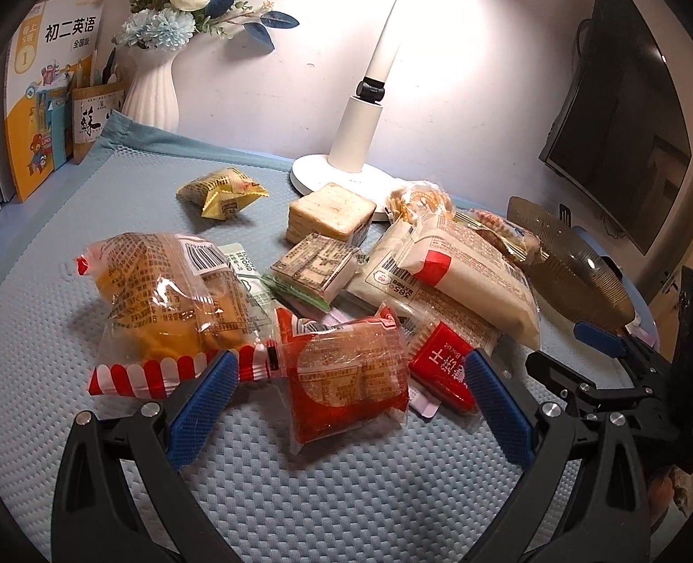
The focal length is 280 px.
**So is point (136,231) further from the camera than 10 cm, would you say? Write 1 for yes and 0 for no.**
1

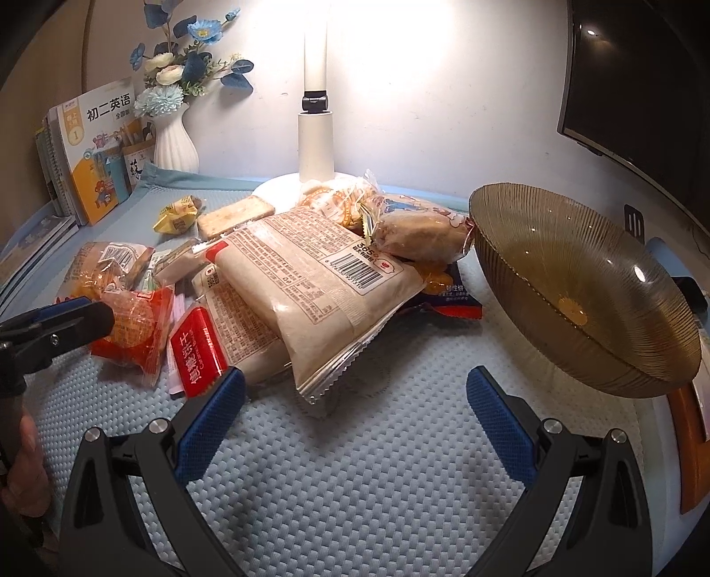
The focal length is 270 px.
**So is point (408,265) further from the camera than 20 cm, would you say? Write 1 for yes and 0 for no.**
0

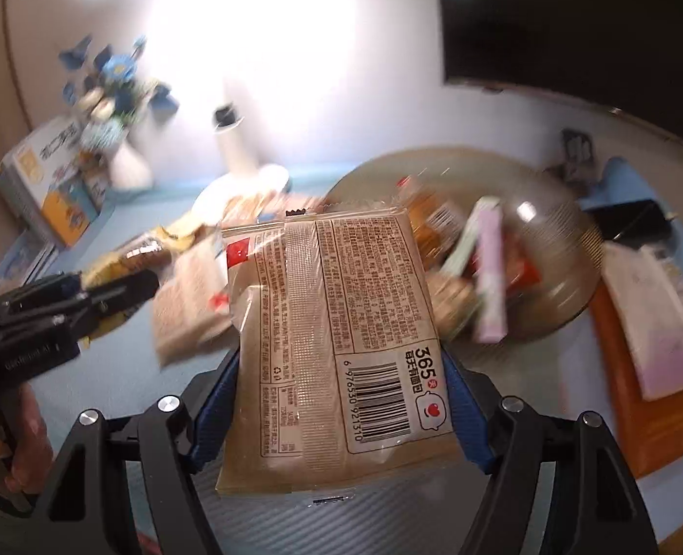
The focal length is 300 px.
**So is point (481,493) further from the camera than 10 cm, would you say? Write 1 for yes and 0 for no.**
1

